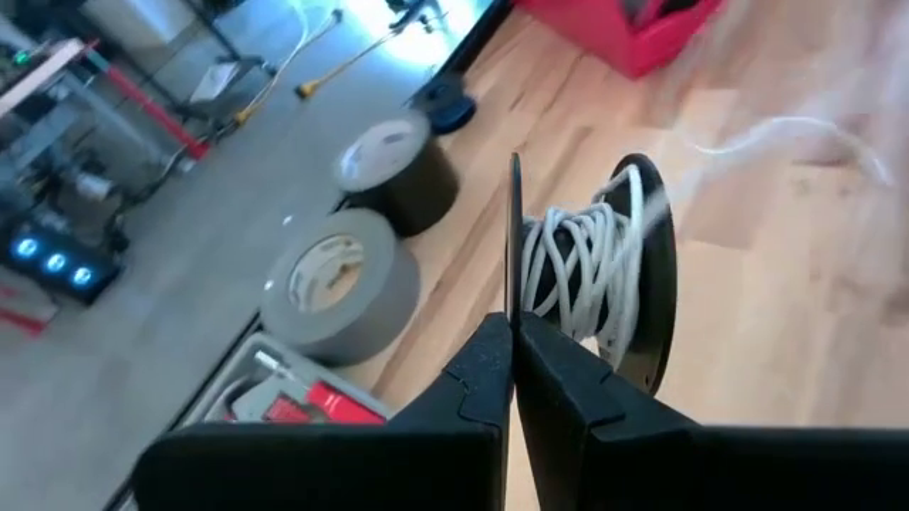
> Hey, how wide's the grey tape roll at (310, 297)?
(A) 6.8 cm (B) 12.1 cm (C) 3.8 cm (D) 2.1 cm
B
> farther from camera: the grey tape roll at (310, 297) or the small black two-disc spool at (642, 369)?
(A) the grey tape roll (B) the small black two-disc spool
A
